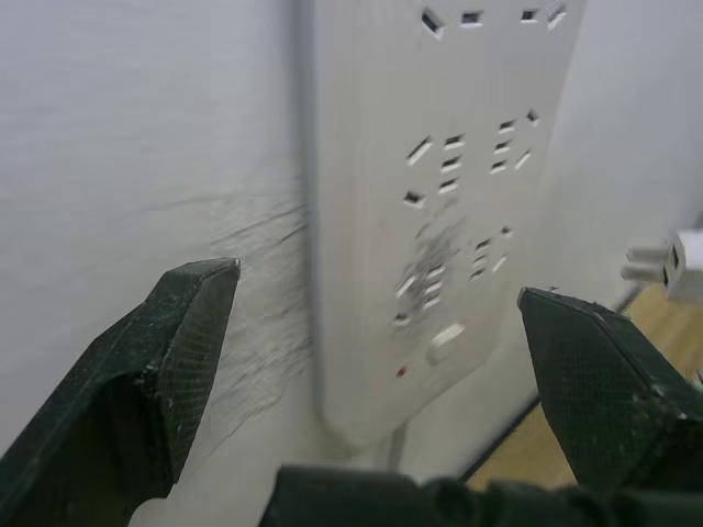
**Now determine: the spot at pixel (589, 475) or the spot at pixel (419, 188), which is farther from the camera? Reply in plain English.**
the spot at pixel (419, 188)

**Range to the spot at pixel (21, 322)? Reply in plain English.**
Maybe 9.0 centimeters.

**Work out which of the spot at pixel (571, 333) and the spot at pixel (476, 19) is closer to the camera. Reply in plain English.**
The closer one is the spot at pixel (571, 333).

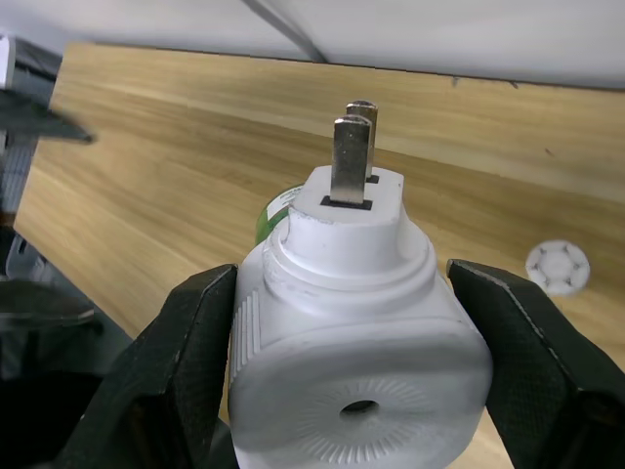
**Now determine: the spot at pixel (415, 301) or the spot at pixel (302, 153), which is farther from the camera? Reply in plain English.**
the spot at pixel (302, 153)

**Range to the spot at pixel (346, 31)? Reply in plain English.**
Maybe 26.8 centimeters.

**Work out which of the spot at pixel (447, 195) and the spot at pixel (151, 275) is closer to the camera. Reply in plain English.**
The closer one is the spot at pixel (447, 195).

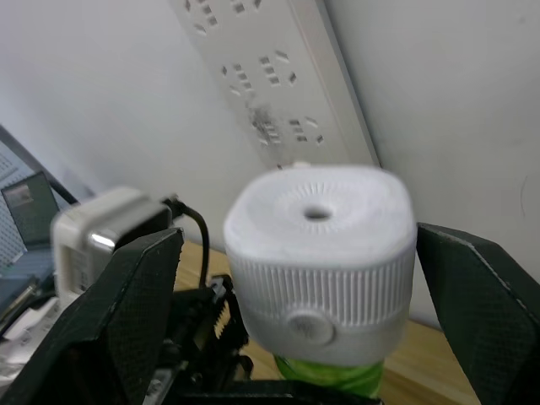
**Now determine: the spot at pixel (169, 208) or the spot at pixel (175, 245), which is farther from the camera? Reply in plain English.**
the spot at pixel (169, 208)

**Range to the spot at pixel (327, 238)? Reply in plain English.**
Maybe 8.8 centimeters.

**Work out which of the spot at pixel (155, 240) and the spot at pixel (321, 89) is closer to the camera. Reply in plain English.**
The closer one is the spot at pixel (155, 240).

